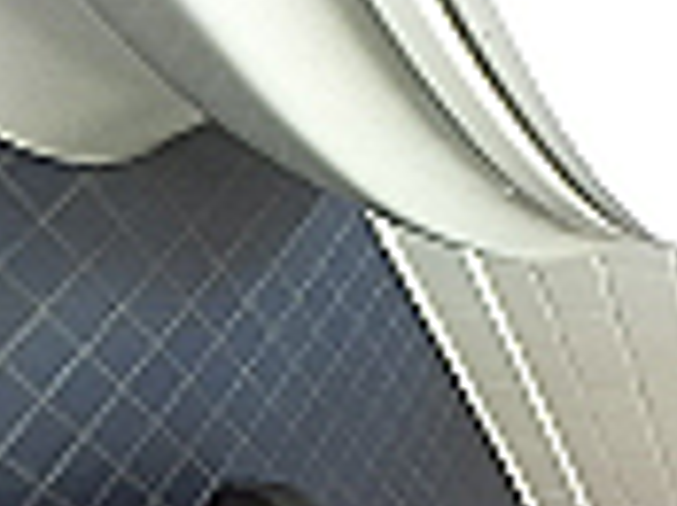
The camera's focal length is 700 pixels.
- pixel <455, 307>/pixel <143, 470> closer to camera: pixel <143, 470>
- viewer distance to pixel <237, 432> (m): 0.71
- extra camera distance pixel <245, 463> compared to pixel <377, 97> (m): 0.50
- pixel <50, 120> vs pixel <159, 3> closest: pixel <159, 3>
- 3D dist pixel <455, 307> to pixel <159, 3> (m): 0.77
